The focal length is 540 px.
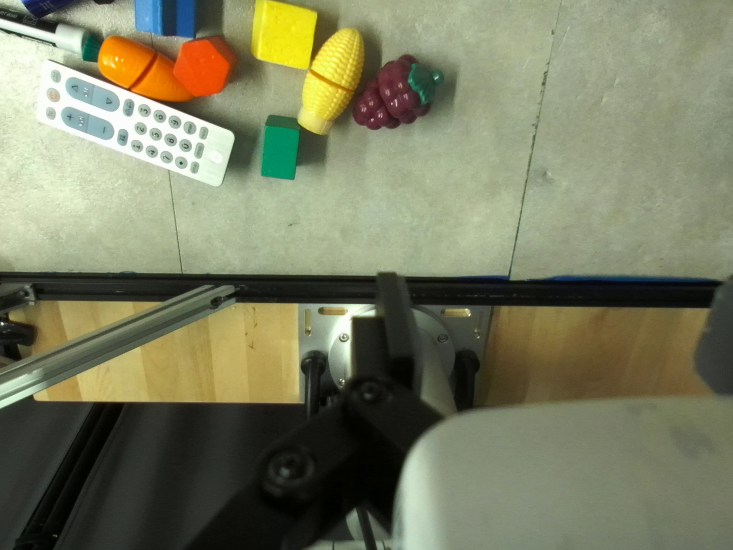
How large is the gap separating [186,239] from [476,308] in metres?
0.280

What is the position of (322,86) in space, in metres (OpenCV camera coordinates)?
(-0.032, -0.137, 0.393)

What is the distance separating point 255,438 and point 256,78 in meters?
0.847

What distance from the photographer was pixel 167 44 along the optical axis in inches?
15.76

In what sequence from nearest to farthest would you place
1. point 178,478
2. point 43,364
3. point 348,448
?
point 348,448 < point 43,364 < point 178,478

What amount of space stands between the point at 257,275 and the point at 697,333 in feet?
1.456

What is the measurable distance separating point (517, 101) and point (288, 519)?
420 millimetres

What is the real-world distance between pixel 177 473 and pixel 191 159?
781mm

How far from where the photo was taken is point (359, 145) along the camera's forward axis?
45.3 centimetres

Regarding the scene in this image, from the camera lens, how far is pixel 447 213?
487 mm

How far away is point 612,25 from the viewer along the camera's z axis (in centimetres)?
42.3

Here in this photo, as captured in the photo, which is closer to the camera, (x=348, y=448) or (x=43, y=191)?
(x=348, y=448)

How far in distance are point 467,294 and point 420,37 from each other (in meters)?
0.229

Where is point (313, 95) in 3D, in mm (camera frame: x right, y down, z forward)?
(-39, -132, 399)

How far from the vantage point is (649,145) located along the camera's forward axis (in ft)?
1.540

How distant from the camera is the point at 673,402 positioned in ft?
0.279

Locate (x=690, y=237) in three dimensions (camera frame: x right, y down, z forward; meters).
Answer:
(0.292, -0.034, 0.513)

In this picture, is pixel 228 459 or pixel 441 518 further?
pixel 228 459

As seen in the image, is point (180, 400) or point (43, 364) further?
point (180, 400)

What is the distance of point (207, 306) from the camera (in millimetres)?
479

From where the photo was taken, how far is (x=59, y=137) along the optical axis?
43.3 centimetres

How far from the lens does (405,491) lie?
0.075 meters

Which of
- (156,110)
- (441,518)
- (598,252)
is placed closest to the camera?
(441,518)
